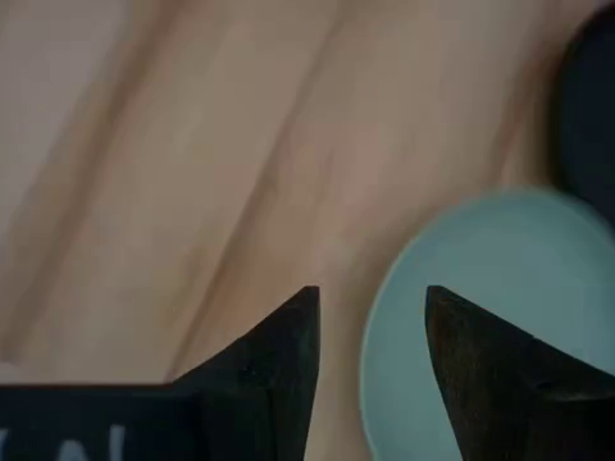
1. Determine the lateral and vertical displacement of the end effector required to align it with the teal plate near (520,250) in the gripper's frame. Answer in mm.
114mm right / 51mm down
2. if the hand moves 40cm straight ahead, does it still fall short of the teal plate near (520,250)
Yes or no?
no
